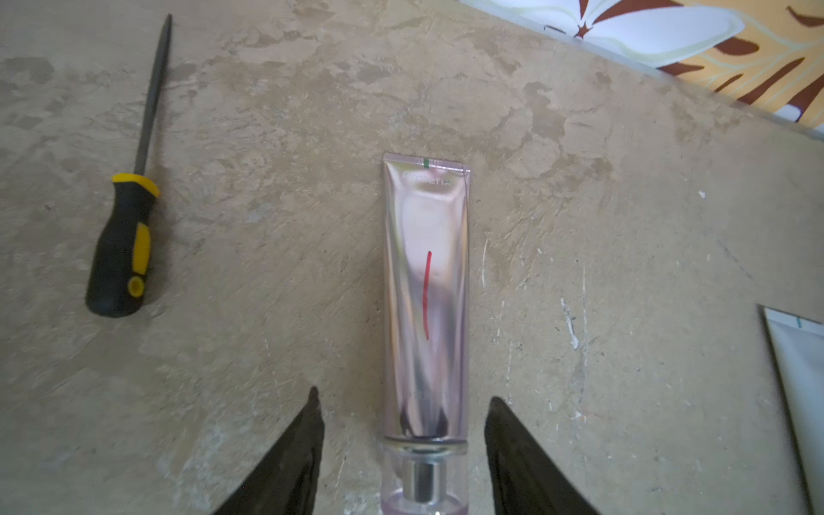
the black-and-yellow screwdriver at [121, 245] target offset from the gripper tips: 12.5 cm to the left, 3.5 cm up, 5.1 cm forward
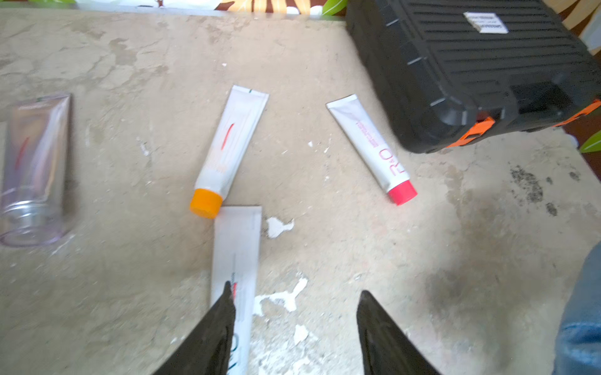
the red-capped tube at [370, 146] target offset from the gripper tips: 9.1 cm to the right, 0.8 cm up, 19.6 cm forward
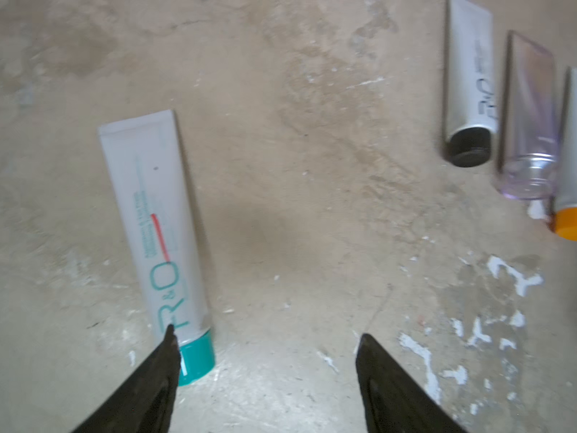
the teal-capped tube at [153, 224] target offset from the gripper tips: 7.2 cm to the left, 1.6 cm up, 6.5 cm forward
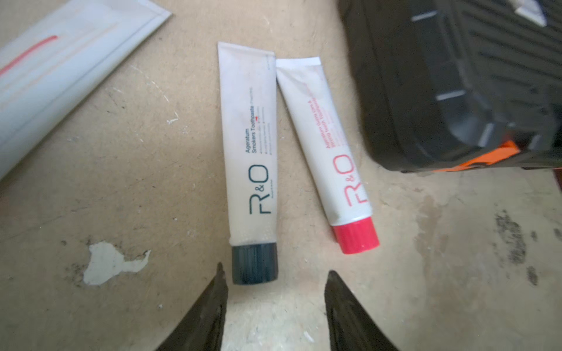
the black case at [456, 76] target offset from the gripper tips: 11.2 cm to the right, 8.3 cm up, 7.4 cm forward
